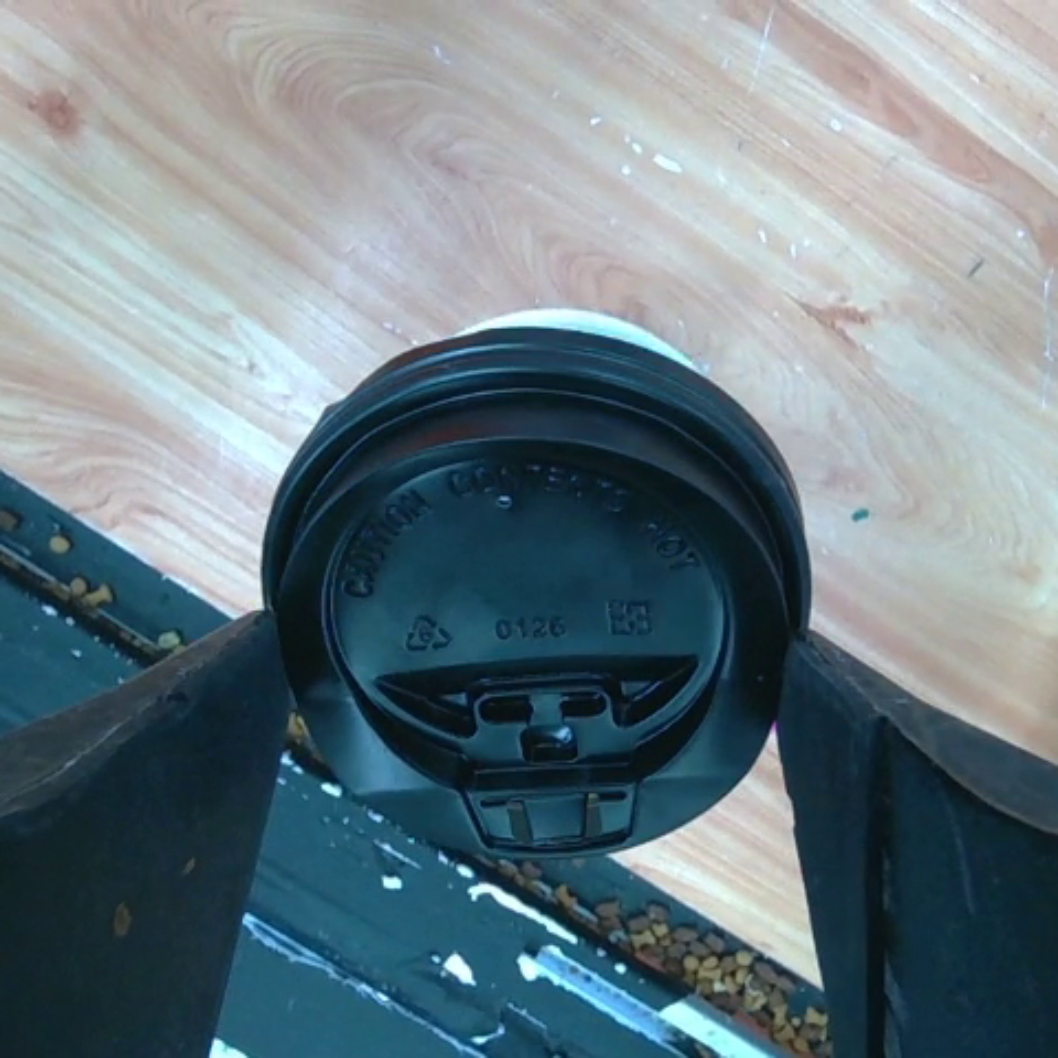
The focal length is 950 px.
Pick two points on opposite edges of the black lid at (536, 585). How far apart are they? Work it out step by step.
Actual size ≈ 8.2 cm
Edges: (536, 329), (536, 854)
Size in pixels = 854 - 329 = 525 px
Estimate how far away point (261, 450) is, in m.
0.325
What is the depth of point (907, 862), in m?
0.087
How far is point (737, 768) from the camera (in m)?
0.145
